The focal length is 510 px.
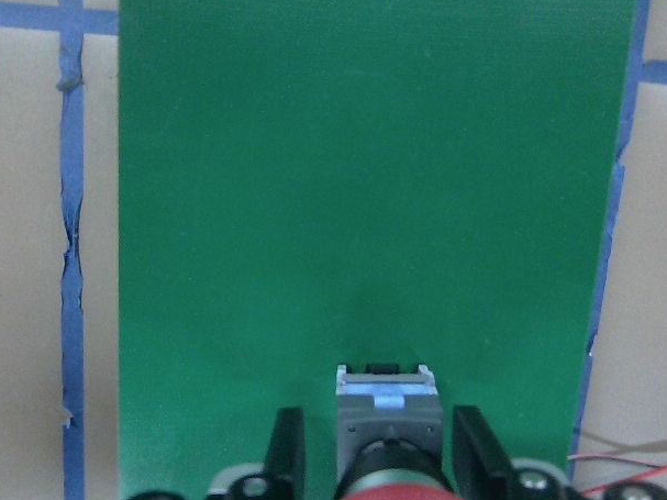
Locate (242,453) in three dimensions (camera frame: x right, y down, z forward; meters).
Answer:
(-0.030, 0.068, 0.171)

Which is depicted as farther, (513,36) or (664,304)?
(664,304)

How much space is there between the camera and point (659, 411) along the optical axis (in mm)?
245

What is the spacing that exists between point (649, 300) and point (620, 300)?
0.014 meters

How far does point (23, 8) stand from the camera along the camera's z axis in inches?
8.38

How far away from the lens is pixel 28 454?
0.803ft

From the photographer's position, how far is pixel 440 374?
17.0 centimetres

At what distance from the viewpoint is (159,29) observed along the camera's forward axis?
0.146m

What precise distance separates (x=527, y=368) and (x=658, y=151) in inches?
5.04

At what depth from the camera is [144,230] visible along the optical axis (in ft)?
0.510

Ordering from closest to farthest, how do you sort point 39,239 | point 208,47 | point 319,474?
point 208,47, point 319,474, point 39,239

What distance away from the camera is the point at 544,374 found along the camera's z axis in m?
0.170

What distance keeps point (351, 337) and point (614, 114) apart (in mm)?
108

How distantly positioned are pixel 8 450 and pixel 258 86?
21.7 cm

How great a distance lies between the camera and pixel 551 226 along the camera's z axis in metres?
0.162

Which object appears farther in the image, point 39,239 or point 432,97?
point 39,239

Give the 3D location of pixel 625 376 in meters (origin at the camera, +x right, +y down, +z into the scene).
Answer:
(0.140, 0.060, 0.242)

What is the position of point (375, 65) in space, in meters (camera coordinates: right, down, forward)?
(0.012, -0.055, 0.153)

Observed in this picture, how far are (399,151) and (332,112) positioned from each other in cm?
2.4

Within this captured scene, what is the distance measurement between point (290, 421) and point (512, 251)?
8.7cm

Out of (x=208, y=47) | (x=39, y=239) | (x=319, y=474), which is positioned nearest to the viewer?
(x=208, y=47)

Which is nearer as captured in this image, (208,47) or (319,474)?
(208,47)

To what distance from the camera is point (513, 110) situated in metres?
0.156
